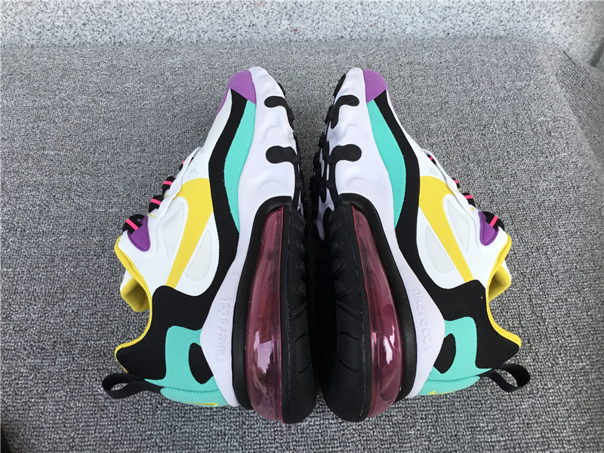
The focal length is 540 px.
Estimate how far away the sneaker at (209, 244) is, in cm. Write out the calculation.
Opposite edges: (239, 72), (207, 406)
True size parallel to the image plane ≈ 25.1 cm
Apparent size = √((239 - 207)² + (406 - 72)²) = 336 px
Depth = focal length · true size / apparent size = 540 · 25.1 / 336 = 40.3 cm
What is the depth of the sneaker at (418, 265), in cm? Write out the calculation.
Opposite edges: (358, 67), (400, 400)
True size parallel to the image plane ≈ 25.3 cm
Apparent size = √((400 - 358)² + (400 - 67)²) = 336 px
Depth = focal length · true size / apparent size = 540 · 25.3 / 336 = 40.7 cm
